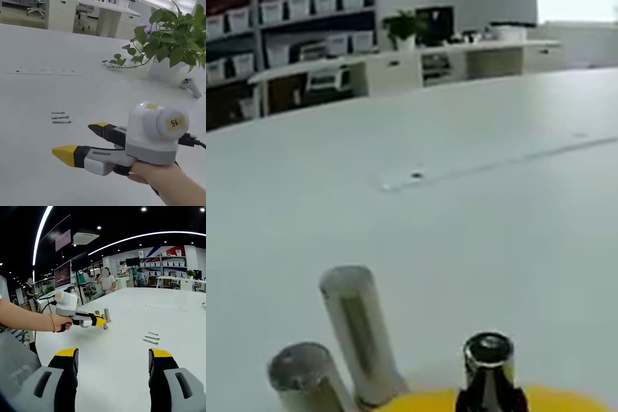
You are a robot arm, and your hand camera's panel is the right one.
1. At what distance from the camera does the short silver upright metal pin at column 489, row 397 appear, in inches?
4.2 inches.
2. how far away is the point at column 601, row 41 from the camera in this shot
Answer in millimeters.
3115 millimeters.
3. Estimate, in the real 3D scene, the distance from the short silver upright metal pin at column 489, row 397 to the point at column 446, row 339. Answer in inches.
3.6 inches.
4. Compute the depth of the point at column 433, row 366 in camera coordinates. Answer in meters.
0.182 meters.
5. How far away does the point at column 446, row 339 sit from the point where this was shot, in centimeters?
19.7 centimeters.
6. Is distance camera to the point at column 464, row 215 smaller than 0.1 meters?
Nope.
